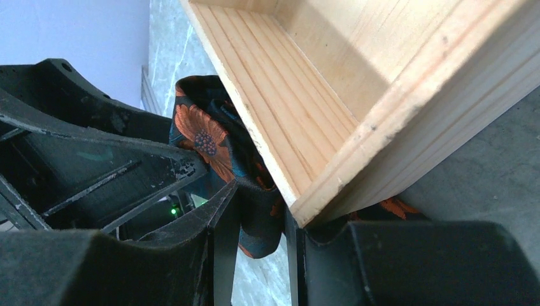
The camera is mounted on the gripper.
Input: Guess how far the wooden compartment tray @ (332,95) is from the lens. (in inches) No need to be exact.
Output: 5 in.
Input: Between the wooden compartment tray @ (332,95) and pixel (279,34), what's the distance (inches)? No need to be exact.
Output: My estimate is 2 in.
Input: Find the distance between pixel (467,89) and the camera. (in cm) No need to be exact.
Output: Looks like 5 cm.
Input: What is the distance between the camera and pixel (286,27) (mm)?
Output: Pixel (286,27) sits about 140 mm away.
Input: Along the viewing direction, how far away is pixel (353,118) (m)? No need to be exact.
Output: Approximately 0.11 m.
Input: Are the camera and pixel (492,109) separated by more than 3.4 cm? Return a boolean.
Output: true
